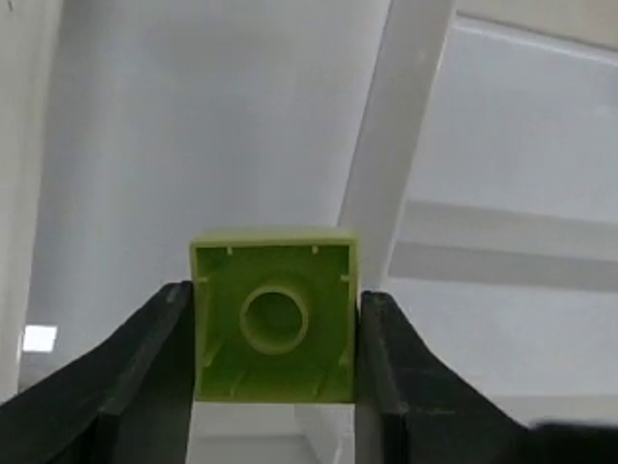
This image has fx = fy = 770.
The distance from the camera to the light green lego at (271, 316) comes out to 5.9 in.
The z-distance from the camera to the point at (6, 106) is 8.3 in.
Along the camera's viewing axis, the point at (166, 453) is 4.5 in out.
Looking through the camera, the point at (273, 283) is about 5.8 in away.
